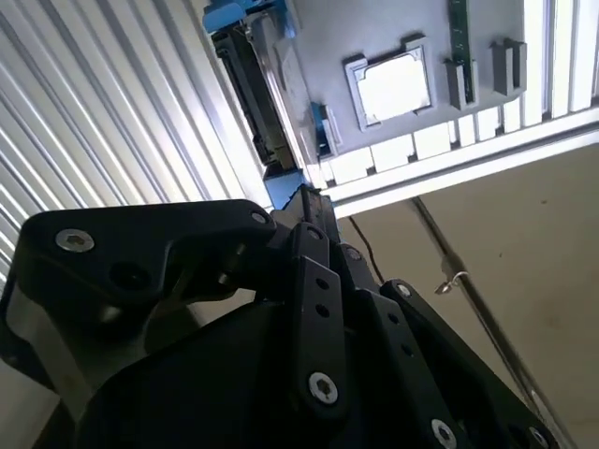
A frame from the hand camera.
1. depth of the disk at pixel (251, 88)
16.1 centimeters
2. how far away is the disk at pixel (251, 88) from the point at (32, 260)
11.8 centimeters
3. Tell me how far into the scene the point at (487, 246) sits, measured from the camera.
134.3 centimeters
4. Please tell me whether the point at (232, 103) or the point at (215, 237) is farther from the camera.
The point at (232, 103)
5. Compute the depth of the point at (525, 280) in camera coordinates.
143.1 centimeters
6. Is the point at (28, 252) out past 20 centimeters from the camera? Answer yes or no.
No
